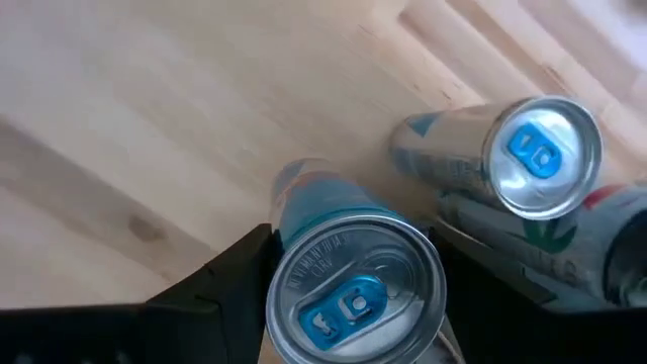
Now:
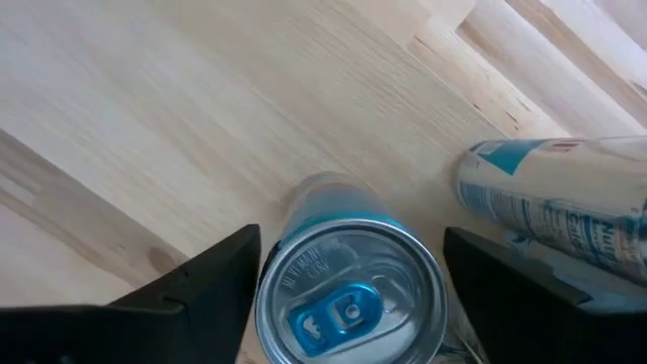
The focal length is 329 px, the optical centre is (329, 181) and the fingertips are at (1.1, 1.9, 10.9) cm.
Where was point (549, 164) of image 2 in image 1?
[447, 127]
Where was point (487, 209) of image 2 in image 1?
[411, 169]
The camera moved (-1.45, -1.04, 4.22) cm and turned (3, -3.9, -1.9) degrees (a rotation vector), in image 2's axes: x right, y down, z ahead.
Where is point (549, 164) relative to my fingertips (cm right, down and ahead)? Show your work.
In image 1: (447, 127)
Lens distortion: small
Corrected for the turn = (447, 127) rotated by (-3, 3.9, 1.9) degrees = (474, 148)
Parallax in x = 474 - 549 = -75 px
Pixels from centre = 474 - 329 = 145 px
Depth = (focal length * move right - pixels from centre * move ahead) / parallax = (329 * (-1.45) - 145 * 4.22) / (-75) = (-477.05 - 611.9) / (-75) = -1088.95 / (-75) = 14.5 cm
Right of the camera = (x - centre x) * depth / focal length = (549 - 329) * 14.5 / 329 = 9.7 cm
Down from the camera = (y - centre y) * depth / focal length = (164 - 181) * 14.5 / 329 = -0.7 cm
Offset = (right, down, depth) - fingertips = (9.7, -0.7, 14.5) - (1.1, 1.9, 10.9) = (8.6, -2.6, 3.6) cm
Would closing now pinch that exact spot? no
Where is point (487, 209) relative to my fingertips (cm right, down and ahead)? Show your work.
In image 1: (411, 169)
Lens distortion: small
Corrected for the turn = (411, 169) rotated by (-3, 3.9, 1.9) degrees = (435, 189)
Parallax in x = 435 - 487 = -52 px
Pixels from centre = 435 - 329 = 106 px
Depth = (focal length * move right - pixels from centre * move ahead) / parallax = (329 * (-1.45) - 106 * 4.22) / (-52) = (-477.05 - 447.32) / (-52) = -924.37 / (-52) = 17.8 cm
Right of the camera = (x - centre x) * depth / focal length = (487 - 329) * 17.8 / 329 = 8.5 cm
Down from the camera = (y - centre y) * depth / focal length = (209 - 181) * 17.8 / 329 = 1.5 cm
Offset = (right, down, depth) - fingertips = (8.5, 1.5, 17.8) - (1.1, 1.9, 10.9) = (7.4, -0.4, 6.9) cm
Would closing now pinch that exact spot? no
